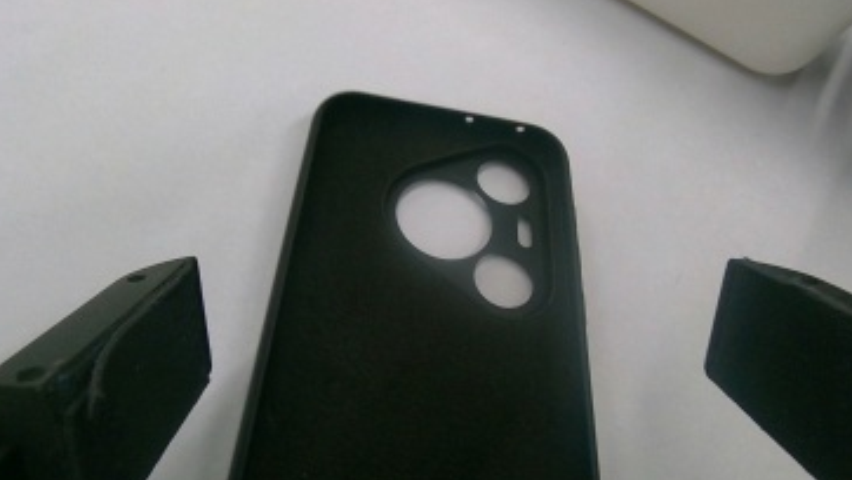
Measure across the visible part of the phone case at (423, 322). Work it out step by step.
Real span ≈ 8.3 cm
Edges: (267, 322), (582, 322)
Span in pixels = 582 - 267 = 315 px
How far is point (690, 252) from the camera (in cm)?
16.5
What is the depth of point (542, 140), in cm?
16.8
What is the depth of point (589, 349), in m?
0.140
